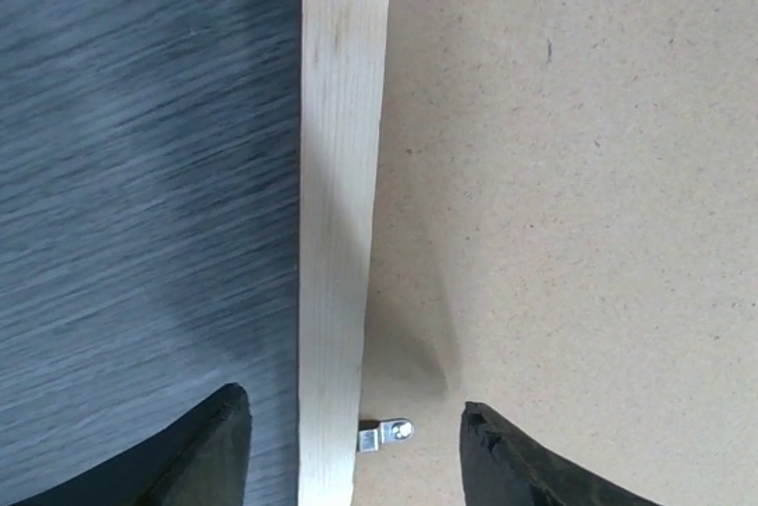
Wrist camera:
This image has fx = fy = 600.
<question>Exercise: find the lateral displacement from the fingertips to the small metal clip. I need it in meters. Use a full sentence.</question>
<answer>The arm's lateral step to align the jaws with the small metal clip is 0.007 metres right.</answer>
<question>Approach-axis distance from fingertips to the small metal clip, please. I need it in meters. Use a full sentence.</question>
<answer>Projected onto the approach axis, the distance from the fingertips to the small metal clip comes to 0.009 metres.</answer>
